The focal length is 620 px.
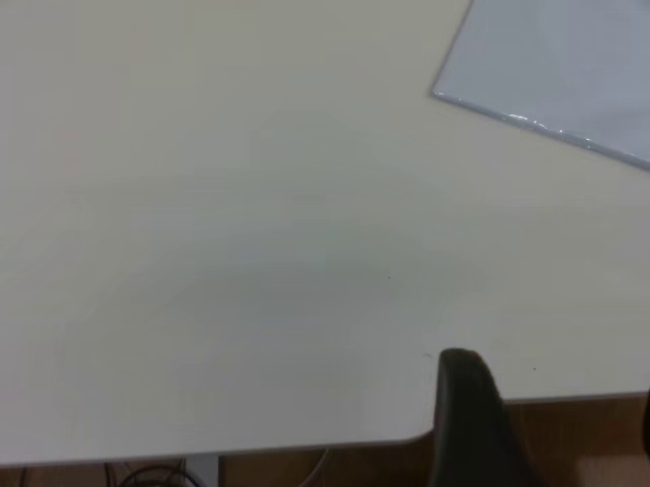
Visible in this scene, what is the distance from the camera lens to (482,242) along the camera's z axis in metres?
0.523

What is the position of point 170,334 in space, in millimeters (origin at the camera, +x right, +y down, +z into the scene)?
(-125, 65, 484)

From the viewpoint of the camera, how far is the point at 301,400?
46.5cm

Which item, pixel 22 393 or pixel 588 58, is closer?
pixel 22 393

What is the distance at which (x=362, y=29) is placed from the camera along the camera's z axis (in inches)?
24.33

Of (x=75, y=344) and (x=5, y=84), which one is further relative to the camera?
(x=5, y=84)

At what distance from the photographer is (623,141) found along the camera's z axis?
56.6 centimetres

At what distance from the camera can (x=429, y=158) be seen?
557 millimetres

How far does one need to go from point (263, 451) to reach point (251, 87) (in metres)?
0.329

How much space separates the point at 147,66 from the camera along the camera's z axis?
0.593m

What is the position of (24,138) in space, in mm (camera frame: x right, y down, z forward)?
(-272, -100, 557)

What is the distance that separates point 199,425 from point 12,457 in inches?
5.14

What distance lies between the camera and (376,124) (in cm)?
57.2

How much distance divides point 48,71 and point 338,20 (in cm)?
28.1

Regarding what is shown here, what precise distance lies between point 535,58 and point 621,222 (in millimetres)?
184

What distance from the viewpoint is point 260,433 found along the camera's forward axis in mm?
455

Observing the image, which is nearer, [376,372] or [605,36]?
[376,372]
